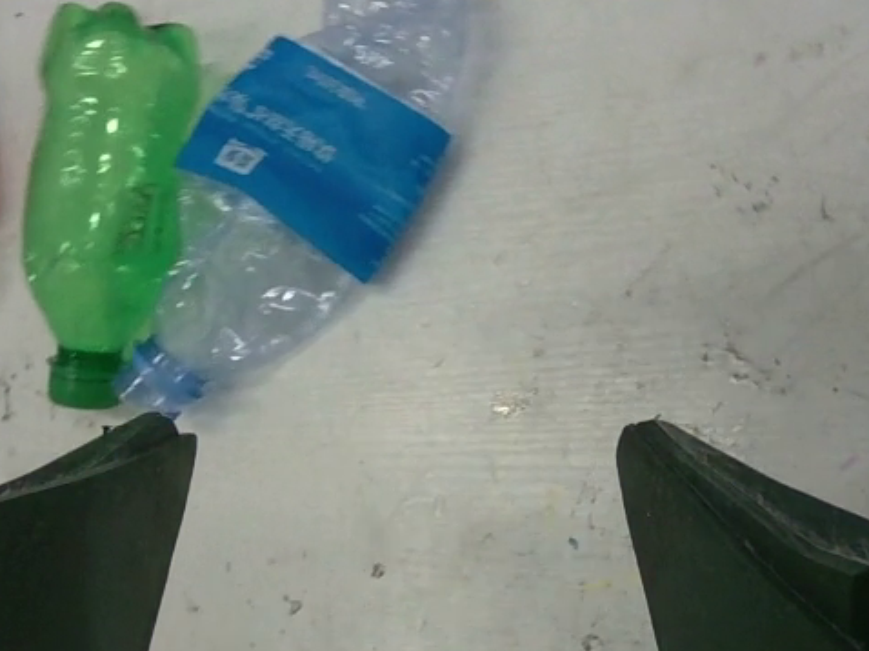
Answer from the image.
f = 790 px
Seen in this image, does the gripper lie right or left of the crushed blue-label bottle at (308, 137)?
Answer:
right
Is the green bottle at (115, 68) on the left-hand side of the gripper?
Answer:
yes
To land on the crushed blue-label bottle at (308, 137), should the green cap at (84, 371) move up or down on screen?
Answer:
up
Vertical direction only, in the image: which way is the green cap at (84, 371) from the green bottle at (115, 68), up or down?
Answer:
down
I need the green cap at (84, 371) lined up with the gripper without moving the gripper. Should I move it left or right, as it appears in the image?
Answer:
right
